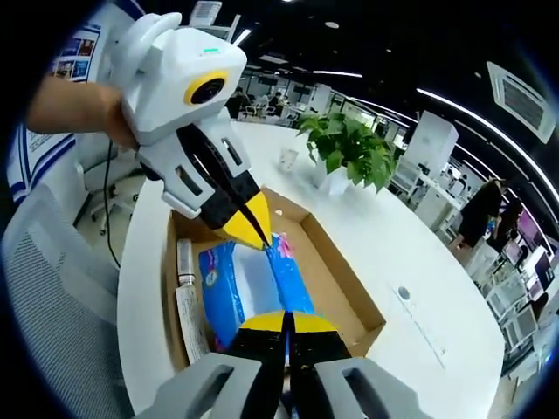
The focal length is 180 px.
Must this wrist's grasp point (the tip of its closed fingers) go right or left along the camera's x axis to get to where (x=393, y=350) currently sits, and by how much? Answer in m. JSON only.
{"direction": "right", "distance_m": 0.198}

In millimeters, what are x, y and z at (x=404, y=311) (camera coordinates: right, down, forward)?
(279, 207, 339)

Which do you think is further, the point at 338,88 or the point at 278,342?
the point at 338,88

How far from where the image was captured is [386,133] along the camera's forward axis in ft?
15.674

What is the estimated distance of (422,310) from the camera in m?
0.349

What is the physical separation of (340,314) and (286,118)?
5624mm

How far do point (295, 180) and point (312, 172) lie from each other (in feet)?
0.518

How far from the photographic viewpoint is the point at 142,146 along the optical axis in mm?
87

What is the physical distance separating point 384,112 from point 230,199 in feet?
21.363

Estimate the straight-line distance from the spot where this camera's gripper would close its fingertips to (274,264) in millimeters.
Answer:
40

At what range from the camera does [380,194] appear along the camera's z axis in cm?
88.3

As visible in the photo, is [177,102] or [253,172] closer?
[177,102]

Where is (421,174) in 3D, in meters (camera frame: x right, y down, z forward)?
(2.295, -0.864, 2.474)

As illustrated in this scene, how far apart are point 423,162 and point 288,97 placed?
475.3 centimetres

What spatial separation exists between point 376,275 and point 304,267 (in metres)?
0.211

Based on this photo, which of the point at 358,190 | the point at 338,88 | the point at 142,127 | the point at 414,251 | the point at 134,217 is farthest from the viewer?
the point at 338,88

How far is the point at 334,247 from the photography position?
0.371 meters

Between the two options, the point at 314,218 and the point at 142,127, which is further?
the point at 314,218

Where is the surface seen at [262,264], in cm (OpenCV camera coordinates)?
(-2.1, 3.5, 15.4)

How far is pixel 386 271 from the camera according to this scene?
0.430 m

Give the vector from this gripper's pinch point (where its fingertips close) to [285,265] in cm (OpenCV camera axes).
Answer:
(-1.3, -1.9, 3.0)

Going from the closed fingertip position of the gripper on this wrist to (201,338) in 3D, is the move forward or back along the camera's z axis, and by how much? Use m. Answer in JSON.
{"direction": "forward", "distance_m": 0.037}

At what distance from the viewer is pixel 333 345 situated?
6.6 cm

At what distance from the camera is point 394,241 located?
561mm

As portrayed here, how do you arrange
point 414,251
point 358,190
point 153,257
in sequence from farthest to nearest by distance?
point 358,190 > point 414,251 > point 153,257

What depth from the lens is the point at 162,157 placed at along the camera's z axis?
10.0cm

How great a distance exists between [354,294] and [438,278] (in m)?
0.439
